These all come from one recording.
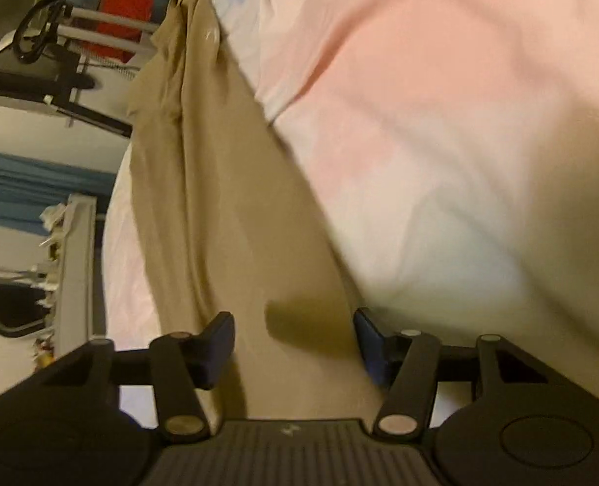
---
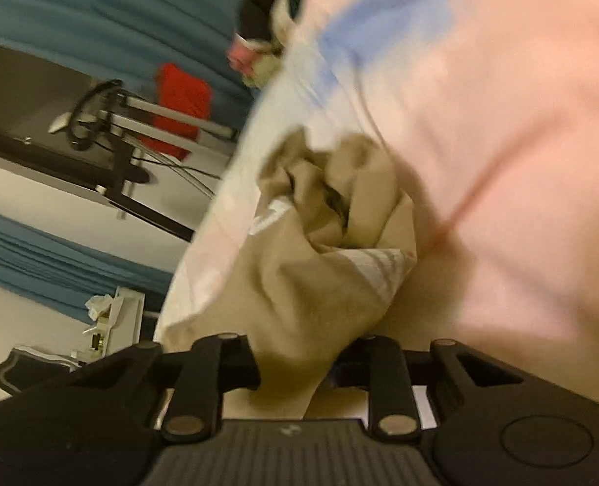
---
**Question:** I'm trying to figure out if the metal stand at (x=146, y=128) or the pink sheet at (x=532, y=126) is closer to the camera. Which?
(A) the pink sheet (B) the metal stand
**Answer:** (A) the pink sheet

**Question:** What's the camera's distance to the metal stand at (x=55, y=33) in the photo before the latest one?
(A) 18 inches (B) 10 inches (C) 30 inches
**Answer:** (C) 30 inches

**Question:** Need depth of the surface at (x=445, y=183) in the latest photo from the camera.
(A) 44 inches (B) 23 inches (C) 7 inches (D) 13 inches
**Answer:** (C) 7 inches

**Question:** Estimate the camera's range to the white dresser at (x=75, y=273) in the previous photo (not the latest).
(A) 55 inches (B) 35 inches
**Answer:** (A) 55 inches

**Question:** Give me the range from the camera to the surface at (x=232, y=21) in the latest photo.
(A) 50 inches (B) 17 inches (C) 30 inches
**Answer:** (A) 50 inches

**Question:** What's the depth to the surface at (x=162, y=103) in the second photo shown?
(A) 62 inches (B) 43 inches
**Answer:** (B) 43 inches

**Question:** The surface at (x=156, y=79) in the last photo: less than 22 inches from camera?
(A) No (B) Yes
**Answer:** (A) No

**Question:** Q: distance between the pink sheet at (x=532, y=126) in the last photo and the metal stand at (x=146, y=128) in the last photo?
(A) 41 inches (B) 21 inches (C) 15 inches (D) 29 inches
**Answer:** (A) 41 inches

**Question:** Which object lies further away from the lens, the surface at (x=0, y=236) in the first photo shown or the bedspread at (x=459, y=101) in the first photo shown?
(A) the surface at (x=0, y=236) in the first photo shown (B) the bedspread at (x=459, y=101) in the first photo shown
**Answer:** (A) the surface at (x=0, y=236) in the first photo shown

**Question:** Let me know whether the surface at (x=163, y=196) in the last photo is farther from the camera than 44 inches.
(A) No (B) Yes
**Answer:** (B) Yes

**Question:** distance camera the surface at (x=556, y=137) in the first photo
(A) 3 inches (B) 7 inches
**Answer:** (A) 3 inches

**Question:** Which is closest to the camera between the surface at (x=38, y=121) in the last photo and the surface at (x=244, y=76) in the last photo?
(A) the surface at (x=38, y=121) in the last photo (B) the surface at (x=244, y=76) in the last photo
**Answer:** (B) the surface at (x=244, y=76) in the last photo

